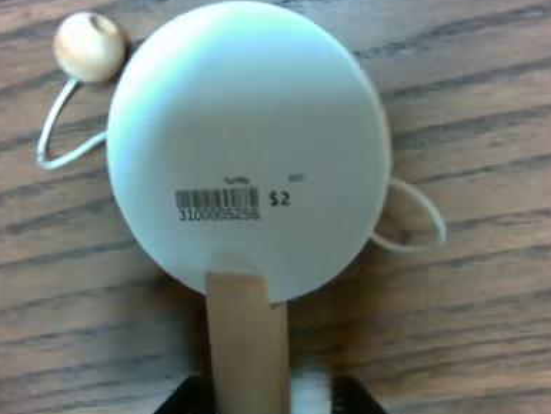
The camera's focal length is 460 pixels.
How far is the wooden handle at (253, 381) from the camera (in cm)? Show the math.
Physical span ≈ 1.4 cm
Opposite edges: (215, 384), (289, 380)
Span in the image = √((289 - 215)² + (384 - 380)²) = 74 px
Distance = focal length × physical span / span in the image = 460 × 1.4 / 74 = 8.7 cm
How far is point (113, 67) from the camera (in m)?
0.085
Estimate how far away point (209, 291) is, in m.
0.081
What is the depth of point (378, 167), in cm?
6.9
